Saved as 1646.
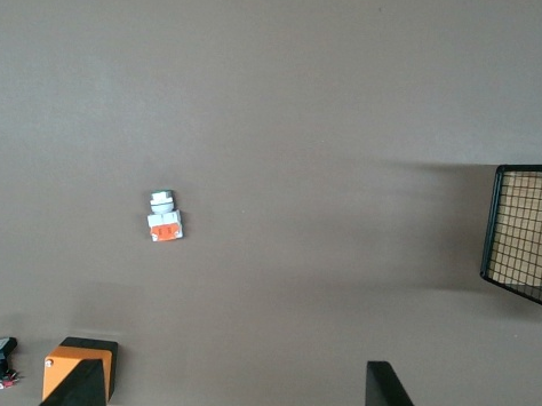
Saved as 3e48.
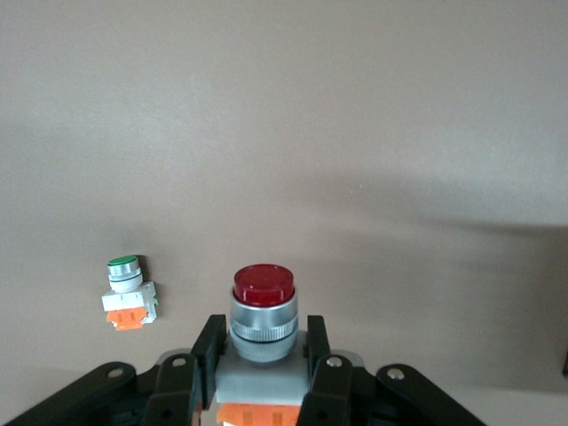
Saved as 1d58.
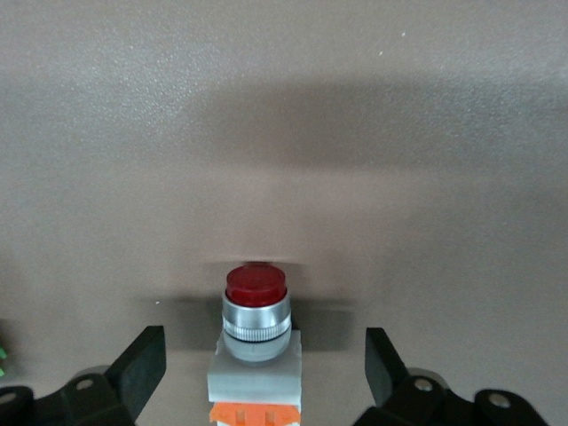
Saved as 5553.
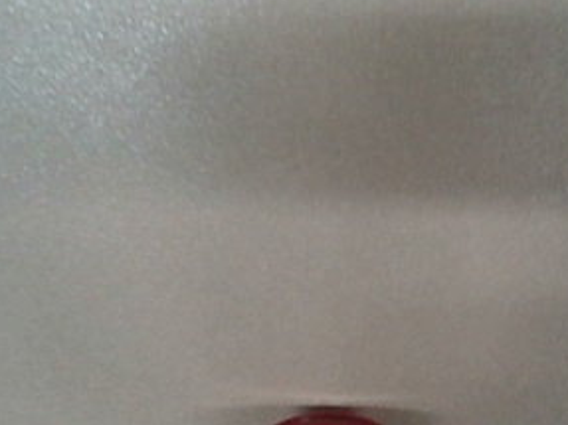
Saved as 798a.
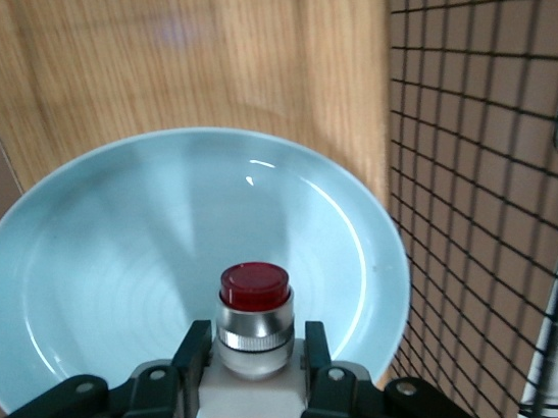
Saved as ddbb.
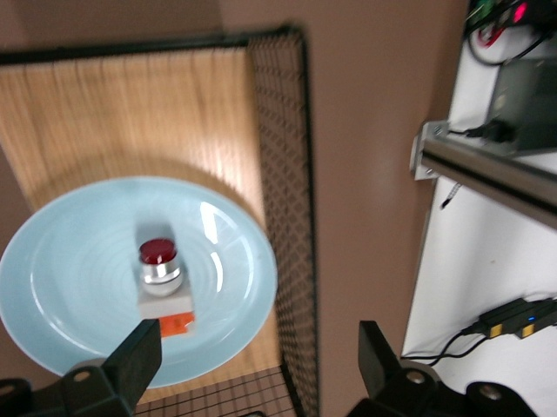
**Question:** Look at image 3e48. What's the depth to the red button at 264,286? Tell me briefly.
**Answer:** 13.1 centimeters.

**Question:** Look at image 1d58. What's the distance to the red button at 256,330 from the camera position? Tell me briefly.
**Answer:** About 12.9 centimeters.

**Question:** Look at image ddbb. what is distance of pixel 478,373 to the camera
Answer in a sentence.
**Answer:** Pixel 478,373 sits about 75.7 centimeters away.

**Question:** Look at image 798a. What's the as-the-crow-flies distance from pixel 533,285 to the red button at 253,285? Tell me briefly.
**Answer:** ~44.7 centimeters

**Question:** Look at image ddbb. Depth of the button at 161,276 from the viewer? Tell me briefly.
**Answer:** Estimated at 22.6 centimeters.

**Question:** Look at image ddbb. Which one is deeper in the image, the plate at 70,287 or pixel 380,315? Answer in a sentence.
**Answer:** My answer is pixel 380,315.

